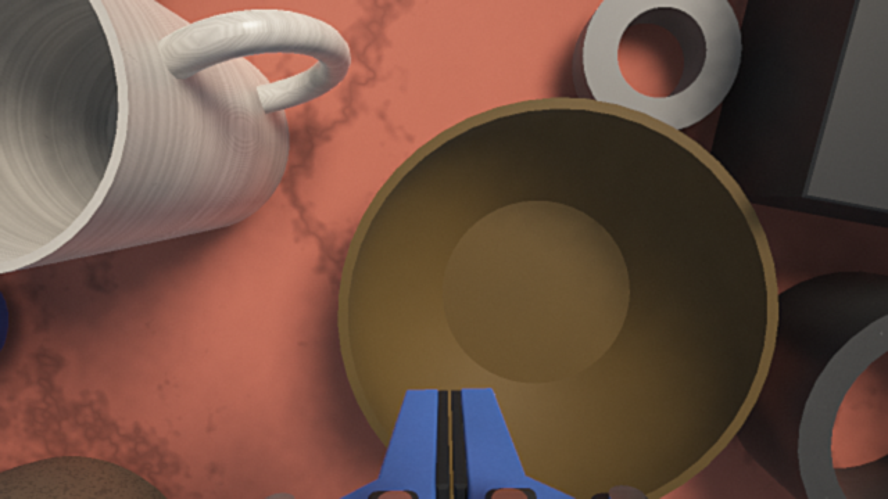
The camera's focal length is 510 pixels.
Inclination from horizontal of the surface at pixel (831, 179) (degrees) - 0°
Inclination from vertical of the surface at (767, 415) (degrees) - 0°
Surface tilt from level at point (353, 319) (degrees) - 75°
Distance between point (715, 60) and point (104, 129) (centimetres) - 23.9 cm
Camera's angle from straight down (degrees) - 7°
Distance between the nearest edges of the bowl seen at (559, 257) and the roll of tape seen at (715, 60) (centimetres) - 1.2 cm
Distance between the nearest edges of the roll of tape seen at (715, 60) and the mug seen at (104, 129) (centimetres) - 8.4 cm
